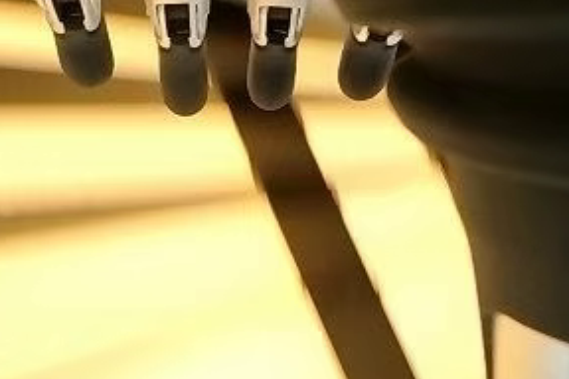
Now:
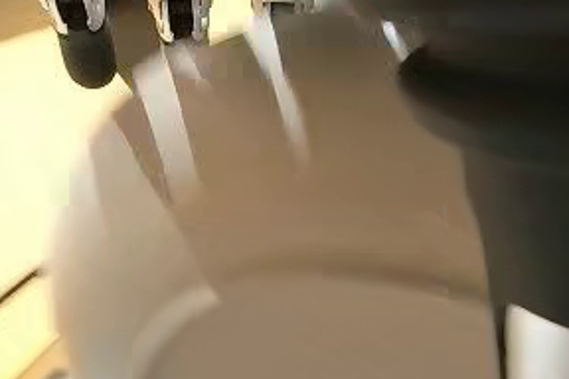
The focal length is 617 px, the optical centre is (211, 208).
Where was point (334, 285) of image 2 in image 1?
out of view
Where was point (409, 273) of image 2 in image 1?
out of view
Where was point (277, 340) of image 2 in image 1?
out of view
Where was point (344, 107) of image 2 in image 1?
out of view
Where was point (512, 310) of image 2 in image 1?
on the gripper
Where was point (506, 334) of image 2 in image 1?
on the gripper
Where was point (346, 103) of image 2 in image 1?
out of view
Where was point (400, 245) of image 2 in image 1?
out of view
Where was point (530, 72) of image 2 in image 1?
on the gripper
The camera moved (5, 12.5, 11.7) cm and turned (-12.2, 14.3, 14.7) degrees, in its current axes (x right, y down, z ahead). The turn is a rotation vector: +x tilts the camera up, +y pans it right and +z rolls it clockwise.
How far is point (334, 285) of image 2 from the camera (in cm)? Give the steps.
Match in image 1: out of view, so can't triangulate
Depth by eye: about 10.8 cm
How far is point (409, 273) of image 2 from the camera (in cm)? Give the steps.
Match in image 1: out of view, so can't triangulate
Depth by eye: about 10.4 cm
